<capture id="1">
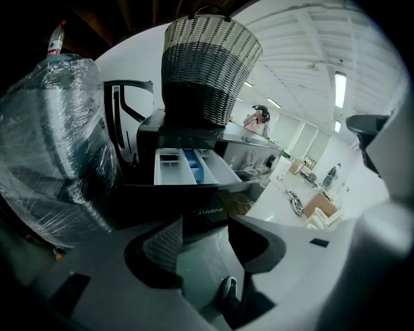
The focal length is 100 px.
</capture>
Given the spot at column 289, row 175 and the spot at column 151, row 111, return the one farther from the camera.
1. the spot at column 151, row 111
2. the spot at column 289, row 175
2
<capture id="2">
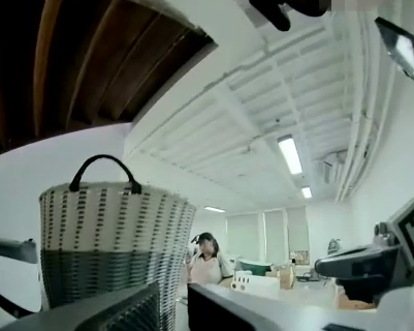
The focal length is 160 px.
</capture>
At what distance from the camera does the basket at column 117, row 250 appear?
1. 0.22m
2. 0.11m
1
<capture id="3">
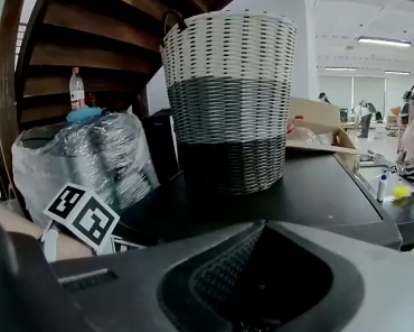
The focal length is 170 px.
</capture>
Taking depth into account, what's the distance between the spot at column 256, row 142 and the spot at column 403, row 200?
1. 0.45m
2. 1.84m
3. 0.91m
3
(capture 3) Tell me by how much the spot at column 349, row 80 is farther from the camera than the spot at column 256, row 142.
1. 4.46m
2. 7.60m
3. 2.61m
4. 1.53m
3
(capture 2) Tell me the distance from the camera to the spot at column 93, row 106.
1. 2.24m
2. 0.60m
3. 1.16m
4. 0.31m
3
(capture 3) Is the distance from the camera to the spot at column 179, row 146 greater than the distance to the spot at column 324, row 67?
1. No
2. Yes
1
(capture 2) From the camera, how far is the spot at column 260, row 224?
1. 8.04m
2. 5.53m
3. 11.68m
2
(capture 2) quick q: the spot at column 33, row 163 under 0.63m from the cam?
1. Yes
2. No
2
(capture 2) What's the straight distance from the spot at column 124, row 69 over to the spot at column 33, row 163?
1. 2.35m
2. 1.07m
2
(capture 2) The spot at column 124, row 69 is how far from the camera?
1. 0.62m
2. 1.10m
2
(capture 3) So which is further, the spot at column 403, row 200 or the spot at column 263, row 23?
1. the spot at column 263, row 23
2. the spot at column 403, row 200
2
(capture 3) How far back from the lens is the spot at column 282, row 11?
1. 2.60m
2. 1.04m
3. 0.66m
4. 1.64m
2
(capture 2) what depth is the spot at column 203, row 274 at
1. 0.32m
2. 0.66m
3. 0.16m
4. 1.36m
4
